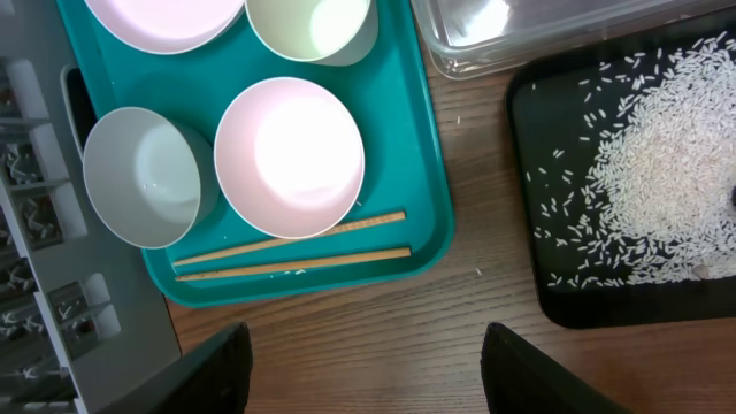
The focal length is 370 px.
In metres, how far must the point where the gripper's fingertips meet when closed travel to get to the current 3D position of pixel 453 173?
0.224

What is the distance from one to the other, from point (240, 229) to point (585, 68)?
0.312 metres

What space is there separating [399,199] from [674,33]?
21.7cm

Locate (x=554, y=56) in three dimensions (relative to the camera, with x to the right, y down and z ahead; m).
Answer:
(0.135, -0.105, 0.262)

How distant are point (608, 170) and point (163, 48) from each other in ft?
1.215

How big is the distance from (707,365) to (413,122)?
0.954ft

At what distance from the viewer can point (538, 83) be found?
0.269 metres

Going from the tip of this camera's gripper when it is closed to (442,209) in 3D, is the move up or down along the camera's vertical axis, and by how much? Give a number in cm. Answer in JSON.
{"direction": "up", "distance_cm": 3.1}

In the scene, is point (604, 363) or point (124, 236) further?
point (124, 236)

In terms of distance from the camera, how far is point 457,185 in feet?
0.986

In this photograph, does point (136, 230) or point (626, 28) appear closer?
point (626, 28)

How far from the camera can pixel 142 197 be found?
363 mm

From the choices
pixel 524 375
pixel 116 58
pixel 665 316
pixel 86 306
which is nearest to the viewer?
pixel 524 375

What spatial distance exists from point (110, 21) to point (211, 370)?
0.371 m

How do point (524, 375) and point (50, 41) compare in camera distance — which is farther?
point (50, 41)

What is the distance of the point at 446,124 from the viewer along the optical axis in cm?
29.2

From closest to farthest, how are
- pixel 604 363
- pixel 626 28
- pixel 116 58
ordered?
pixel 626 28 → pixel 604 363 → pixel 116 58

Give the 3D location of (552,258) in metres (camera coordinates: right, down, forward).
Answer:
(0.147, 0.041, 0.291)

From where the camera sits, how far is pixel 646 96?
0.833ft

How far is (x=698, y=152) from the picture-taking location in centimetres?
25.1

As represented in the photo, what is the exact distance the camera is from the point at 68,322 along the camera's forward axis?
1.012 feet

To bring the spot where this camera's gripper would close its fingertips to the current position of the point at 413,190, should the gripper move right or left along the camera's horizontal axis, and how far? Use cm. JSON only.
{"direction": "right", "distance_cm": 4.0}

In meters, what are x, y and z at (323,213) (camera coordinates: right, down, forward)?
(-0.034, 0.007, 0.311)

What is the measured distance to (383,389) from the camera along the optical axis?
1.171ft

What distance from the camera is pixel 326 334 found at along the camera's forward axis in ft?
1.181

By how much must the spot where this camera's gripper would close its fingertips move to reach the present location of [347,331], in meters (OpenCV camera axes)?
(-0.016, 0.085, 0.258)
